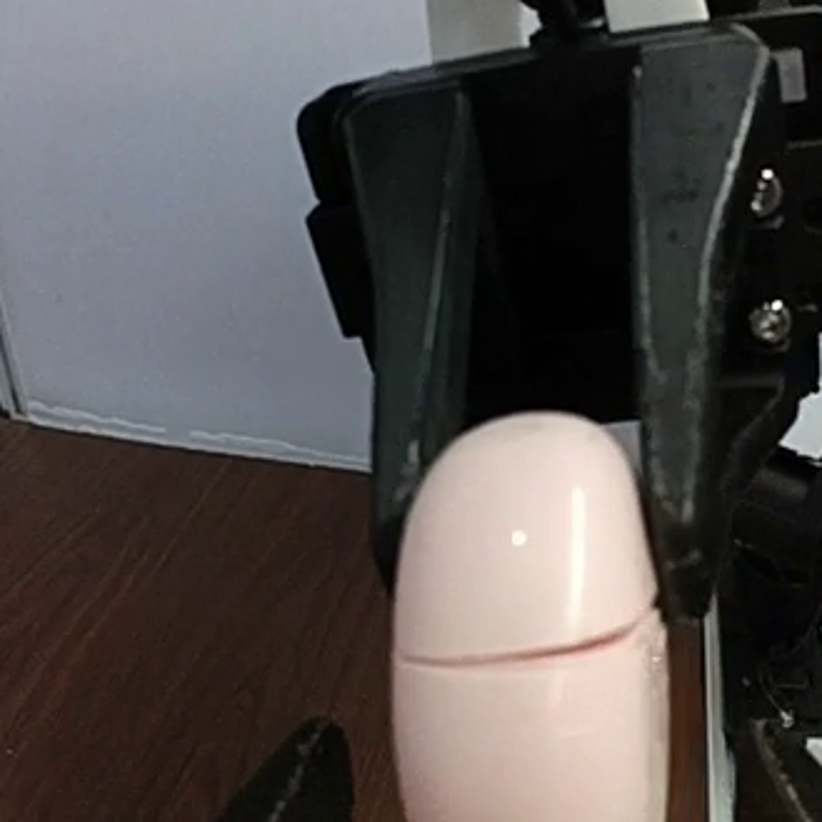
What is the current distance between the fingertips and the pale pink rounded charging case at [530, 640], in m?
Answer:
0.049 m
